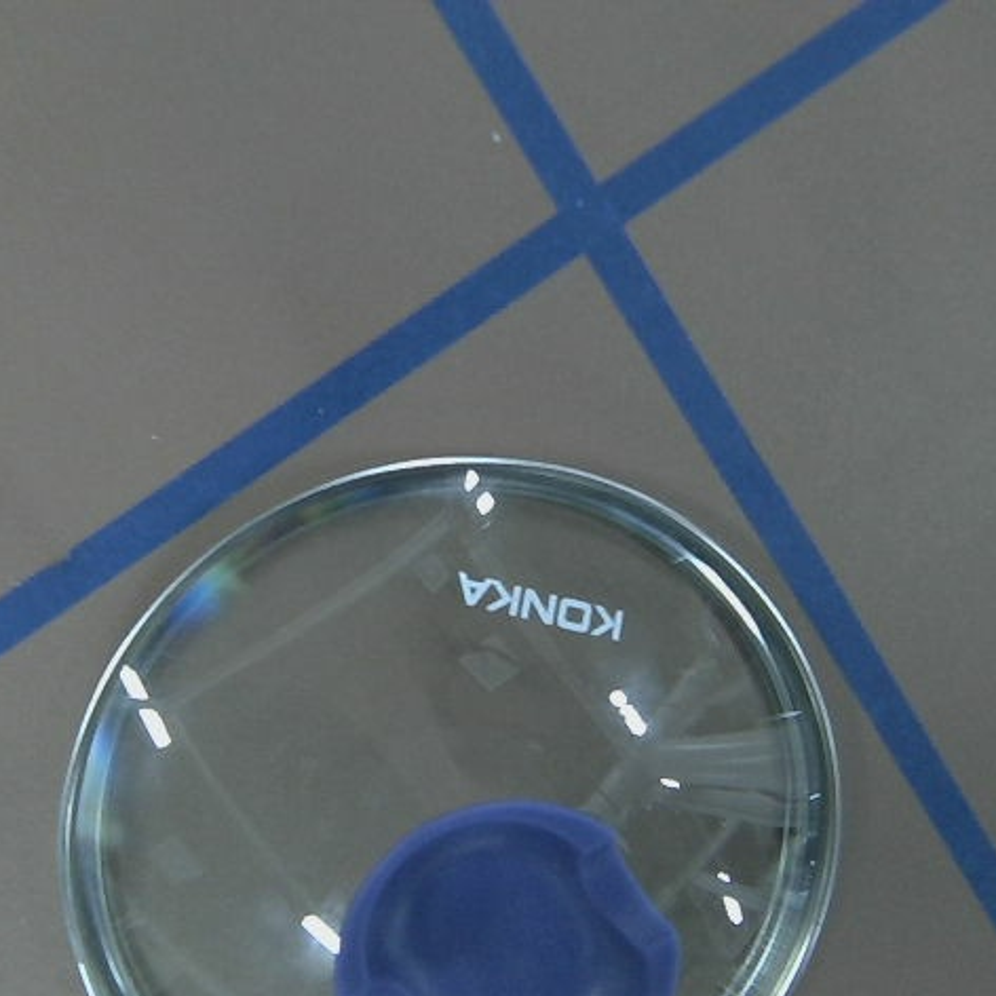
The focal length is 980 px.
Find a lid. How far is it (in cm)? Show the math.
Location: (467, 739)
Endpoints: (81, 735), (828, 735)
Size in pixels = 828 - 81 = 747 px
Real size ≈ 17.4 cm
Depth = focal length × real size / size in pixels = 980 × 17.4 / 747 = 22.8 cm
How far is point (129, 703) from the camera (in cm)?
21.9
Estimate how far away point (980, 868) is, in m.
0.24
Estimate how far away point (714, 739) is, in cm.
23.1
